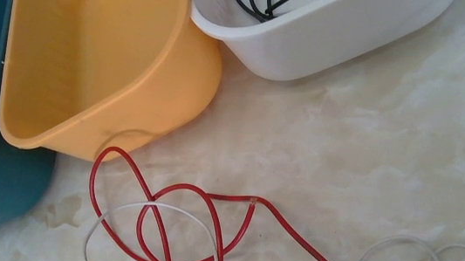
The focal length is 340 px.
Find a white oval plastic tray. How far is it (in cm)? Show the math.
Pixel: (323, 53)
Endpoints: (194, 23), (427, 23)
Size in pixels = 427 - 194 = 233 px
Real size: about 13.1 cm
Distance = focal length * real size / size in pixels = 340 * 13.1 / 233 = 19.1 cm
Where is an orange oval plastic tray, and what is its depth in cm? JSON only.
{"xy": [147, 97], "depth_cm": 19.7}
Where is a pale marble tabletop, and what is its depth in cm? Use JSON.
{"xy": [410, 157], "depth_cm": 18.3}
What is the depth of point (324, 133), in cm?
20.7
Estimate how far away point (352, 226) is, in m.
0.18
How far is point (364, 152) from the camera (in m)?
0.19
